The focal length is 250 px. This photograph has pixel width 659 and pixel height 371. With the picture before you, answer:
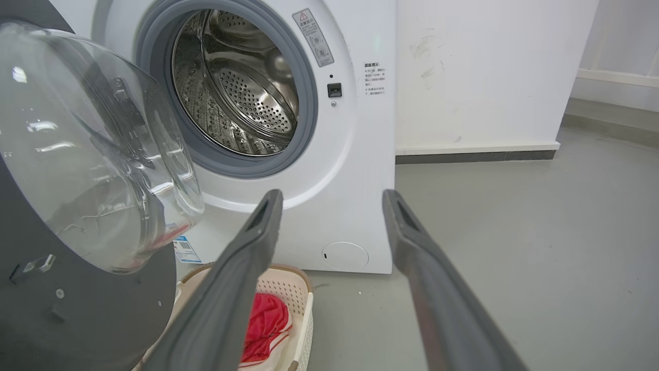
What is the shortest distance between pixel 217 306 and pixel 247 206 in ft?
1.775

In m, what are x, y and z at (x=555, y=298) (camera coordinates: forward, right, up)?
(0.553, 0.519, -0.263)

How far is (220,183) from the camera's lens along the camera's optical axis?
56.6cm

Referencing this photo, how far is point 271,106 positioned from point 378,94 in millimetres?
534

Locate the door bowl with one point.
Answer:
(77, 155)

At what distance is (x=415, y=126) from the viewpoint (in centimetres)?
100.3

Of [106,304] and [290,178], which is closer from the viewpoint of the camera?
[106,304]

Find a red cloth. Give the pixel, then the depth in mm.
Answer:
[263,319], 526 mm

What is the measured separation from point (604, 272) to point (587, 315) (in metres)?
0.153

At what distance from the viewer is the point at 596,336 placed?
1.552 feet

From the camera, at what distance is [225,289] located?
0.222ft

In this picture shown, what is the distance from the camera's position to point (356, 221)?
0.545 metres

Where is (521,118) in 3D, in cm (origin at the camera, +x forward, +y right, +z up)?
(92.8, 72.2, 23.5)

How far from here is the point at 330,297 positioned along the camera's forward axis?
636 millimetres

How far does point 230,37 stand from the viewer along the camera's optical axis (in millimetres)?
754

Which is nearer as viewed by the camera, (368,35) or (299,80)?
(368,35)

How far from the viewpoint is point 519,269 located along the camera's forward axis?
0.627 metres

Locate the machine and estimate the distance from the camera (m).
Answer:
[360,155], 0.456 m

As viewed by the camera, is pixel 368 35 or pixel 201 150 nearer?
pixel 368 35

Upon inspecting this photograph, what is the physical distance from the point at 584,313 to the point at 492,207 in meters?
0.362
